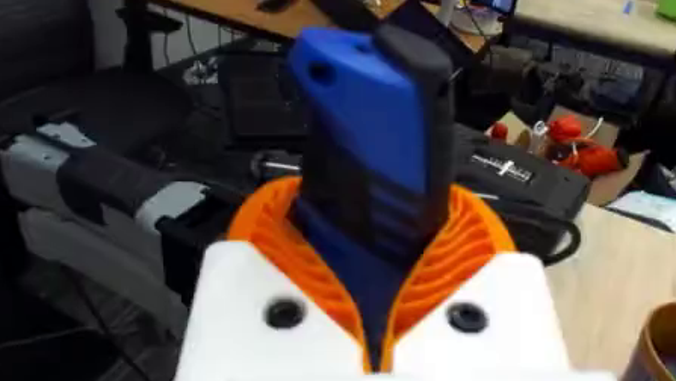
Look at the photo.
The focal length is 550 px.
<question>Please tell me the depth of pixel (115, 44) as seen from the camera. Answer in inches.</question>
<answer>91.1 inches</answer>
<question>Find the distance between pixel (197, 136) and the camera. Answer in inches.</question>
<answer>92.7 inches</answer>
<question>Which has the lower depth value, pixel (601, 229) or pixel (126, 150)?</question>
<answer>pixel (601, 229)</answer>
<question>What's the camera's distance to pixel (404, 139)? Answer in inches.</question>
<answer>6.3 inches</answer>
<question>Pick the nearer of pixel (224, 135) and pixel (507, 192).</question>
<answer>pixel (507, 192)</answer>
